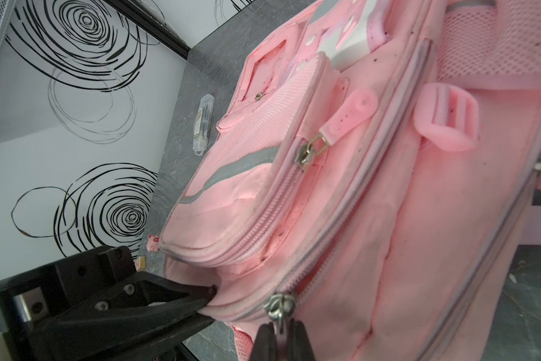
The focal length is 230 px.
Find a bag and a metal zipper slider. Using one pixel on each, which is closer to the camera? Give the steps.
Bag: pixel (396, 150), depth ≈ 11.1 cm
Metal zipper slider: pixel (281, 304), depth ≈ 9.0 cm
Compare the depths: 9.0 < 11.1
Answer: metal zipper slider
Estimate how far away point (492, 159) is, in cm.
11.4
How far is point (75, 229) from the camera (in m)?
0.626
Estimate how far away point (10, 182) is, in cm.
53.7
